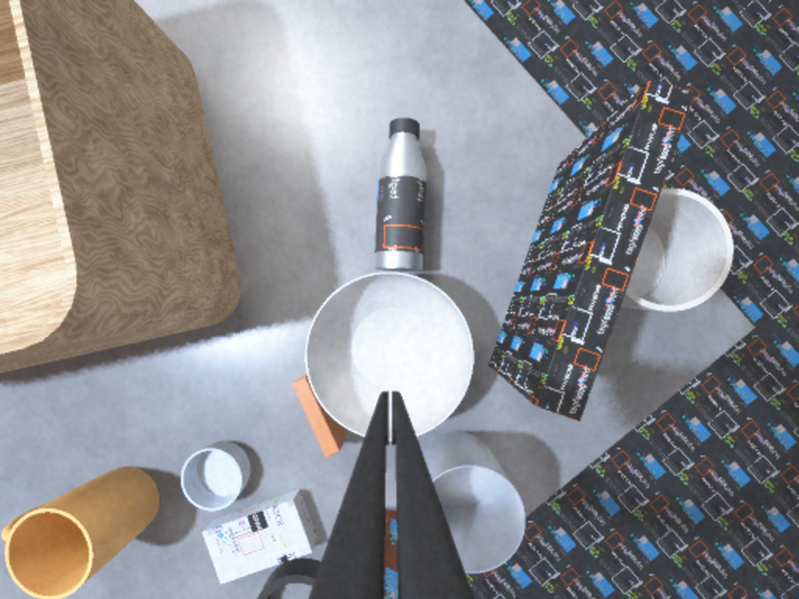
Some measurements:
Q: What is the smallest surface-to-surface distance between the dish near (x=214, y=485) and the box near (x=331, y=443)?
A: 0.091 m.
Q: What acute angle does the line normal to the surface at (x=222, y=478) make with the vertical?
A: 0 degrees.
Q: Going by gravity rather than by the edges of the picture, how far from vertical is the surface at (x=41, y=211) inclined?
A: 90 degrees.
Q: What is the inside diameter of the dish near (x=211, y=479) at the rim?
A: 0.058 m.
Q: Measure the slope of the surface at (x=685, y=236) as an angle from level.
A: 87 degrees.
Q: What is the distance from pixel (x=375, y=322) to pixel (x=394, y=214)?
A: 0.111 m.
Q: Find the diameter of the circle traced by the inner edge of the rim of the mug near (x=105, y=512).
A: 0.071 m.
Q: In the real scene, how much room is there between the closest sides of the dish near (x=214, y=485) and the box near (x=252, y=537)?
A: 0.016 m.
